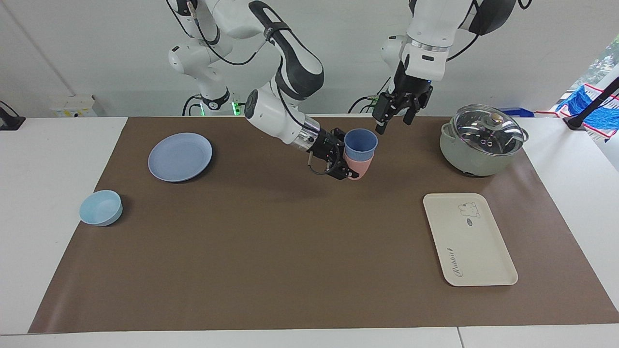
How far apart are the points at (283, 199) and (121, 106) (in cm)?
156.0
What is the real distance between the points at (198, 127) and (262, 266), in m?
0.646
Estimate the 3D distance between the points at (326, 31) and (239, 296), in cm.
138.3
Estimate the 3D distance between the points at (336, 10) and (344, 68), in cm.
34.9
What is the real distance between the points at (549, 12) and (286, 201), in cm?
172.6
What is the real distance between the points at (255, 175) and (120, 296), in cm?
53.1
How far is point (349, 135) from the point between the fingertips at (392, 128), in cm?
11.8
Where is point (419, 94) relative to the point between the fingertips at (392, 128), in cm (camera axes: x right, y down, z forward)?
2.5, -5.4, -10.9
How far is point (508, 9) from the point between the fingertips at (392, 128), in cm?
30.2
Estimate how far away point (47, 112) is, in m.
1.895
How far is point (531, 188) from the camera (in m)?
1.061
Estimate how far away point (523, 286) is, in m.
0.858
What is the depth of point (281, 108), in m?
0.679
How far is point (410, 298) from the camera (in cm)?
83.4
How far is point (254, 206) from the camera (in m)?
0.993
